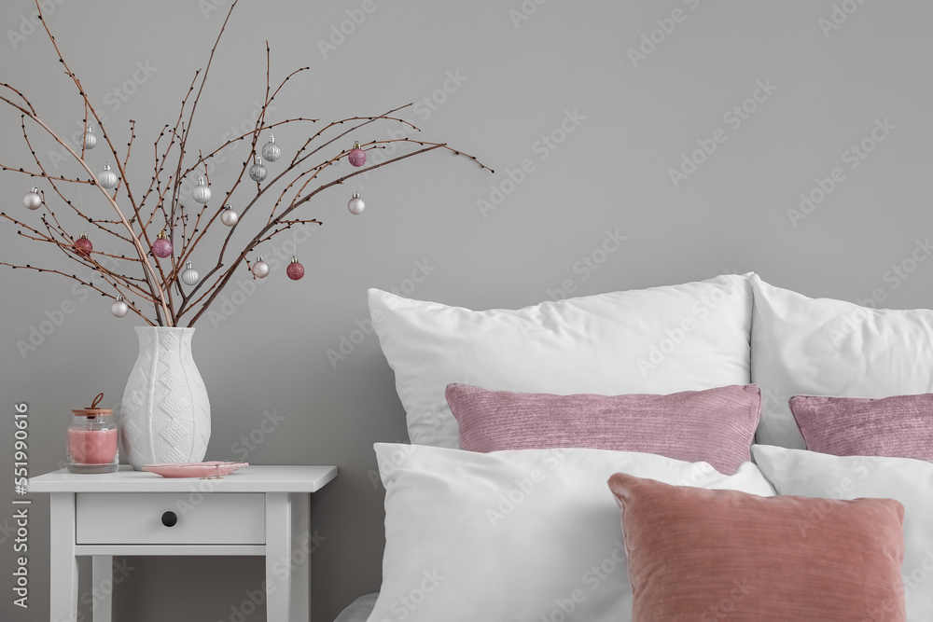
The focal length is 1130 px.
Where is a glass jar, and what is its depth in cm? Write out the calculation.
Position in the image: (92, 440)
Edges: (92, 472), (100, 394)
Size in pixels = sqrt((100 - 92)**2 + (472 - 394)**2) = 78 px
Real size ~ 13.0 cm
Distance from the camera = focal length * real size / size in pixels = 1130 * 13.0 / 78 = 188.3 cm
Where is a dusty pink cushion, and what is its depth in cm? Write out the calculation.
Position in the image: (612, 422)
Edges: (455, 417), (755, 425)
Size in pixels = sqrt((755 - 455)**2 + (425 - 417)**2) = 300 px
Real size ~ 45.9 cm
Distance from the camera = focal length * real size / size in pixels = 1130 * 45.9 / 300 = 172.9 cm
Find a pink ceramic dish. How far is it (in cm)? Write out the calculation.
Position in the image: (194, 469)
Edges: (144, 470), (248, 465)
Size in pixels = sqrt((248 - 144)**2 + (470 - 465)**2) = 104 px
Real size ~ 17.1 cm
Distance from the camera = focal length * real size / size in pixels = 1130 * 17.1 / 104 = 185.8 cm
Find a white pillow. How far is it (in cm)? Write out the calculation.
Position in the image: (565, 348)
Edges: (389, 362), (747, 331)
Size in pixels = sqrt((747 - 389)**2 + (362 - 331)**2) = 359 px
Real size ~ 60.4 cm
Distance from the camera = focal length * real size / size in pixels = 1130 * 60.4 / 359 = 190.1 cm
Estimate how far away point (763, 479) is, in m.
1.66
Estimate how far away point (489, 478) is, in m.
1.59
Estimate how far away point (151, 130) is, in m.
2.12
